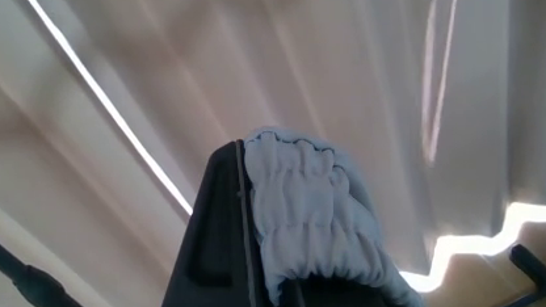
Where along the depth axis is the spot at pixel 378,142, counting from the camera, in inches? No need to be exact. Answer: about 34 in
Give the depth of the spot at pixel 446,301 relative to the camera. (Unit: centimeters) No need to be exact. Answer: about 113 cm
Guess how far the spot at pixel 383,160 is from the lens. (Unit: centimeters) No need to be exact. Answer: about 90 cm
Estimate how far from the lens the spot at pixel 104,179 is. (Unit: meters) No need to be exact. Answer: about 0.72 m
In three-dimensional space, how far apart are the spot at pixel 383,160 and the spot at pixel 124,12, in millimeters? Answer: about 568 mm
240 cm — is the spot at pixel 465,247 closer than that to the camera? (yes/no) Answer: yes
